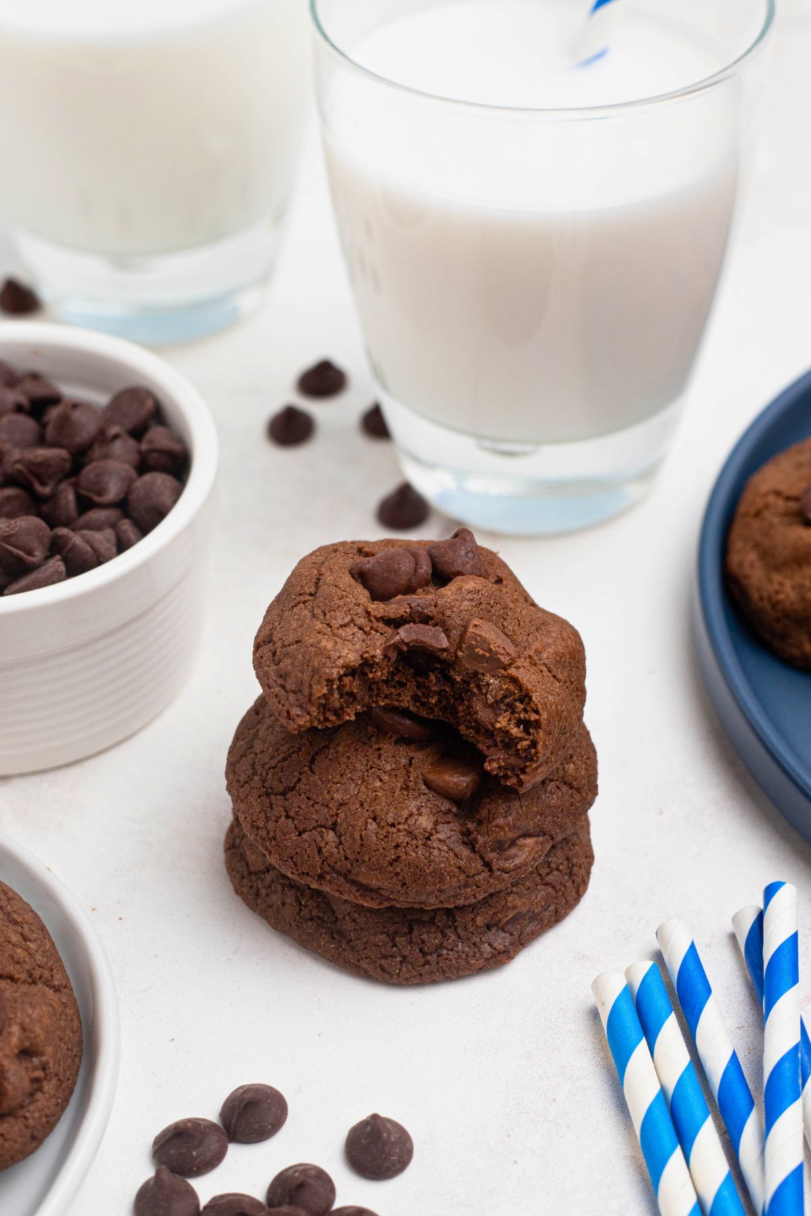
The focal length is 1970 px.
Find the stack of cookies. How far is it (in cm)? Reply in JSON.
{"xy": [411, 763], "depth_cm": 33.7}
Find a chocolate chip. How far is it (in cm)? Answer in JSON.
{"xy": [190, 1147], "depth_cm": 31.9}
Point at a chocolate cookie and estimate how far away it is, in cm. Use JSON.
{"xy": [394, 810], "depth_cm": 33.2}
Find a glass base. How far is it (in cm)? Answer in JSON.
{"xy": [529, 473], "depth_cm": 42.0}
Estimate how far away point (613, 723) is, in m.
0.393
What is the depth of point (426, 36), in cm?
39.3
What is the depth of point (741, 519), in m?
0.406
